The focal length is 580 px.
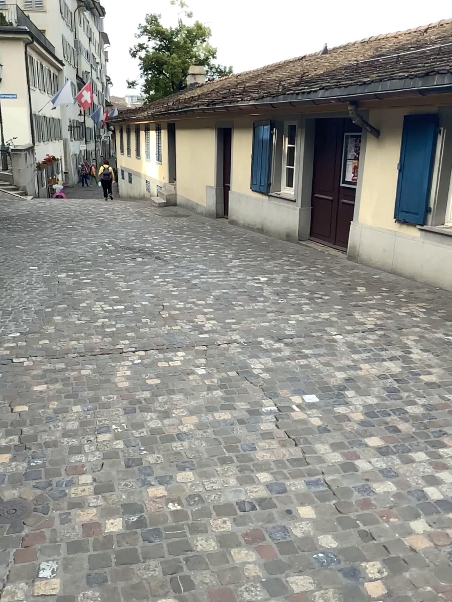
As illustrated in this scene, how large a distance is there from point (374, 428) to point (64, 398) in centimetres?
196

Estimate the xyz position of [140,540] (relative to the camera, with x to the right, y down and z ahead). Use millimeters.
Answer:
(-364, 1020, 2452)

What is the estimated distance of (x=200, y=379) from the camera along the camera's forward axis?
406 cm

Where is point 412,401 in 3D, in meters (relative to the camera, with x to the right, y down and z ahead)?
(1.24, 0.67, 3.84)

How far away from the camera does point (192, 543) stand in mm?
2454

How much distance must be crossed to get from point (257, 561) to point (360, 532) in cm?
52

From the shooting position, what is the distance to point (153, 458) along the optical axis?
10.1 ft

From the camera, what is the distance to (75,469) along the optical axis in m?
2.95

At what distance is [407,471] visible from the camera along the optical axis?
305 cm

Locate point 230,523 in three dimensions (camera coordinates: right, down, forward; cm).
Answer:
(2, 100, 259)

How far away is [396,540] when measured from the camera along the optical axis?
99.7 inches

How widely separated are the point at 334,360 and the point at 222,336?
98cm

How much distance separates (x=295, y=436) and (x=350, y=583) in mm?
1149

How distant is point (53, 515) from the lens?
8.48 feet

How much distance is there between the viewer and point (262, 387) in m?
3.98

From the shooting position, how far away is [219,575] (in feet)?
7.46
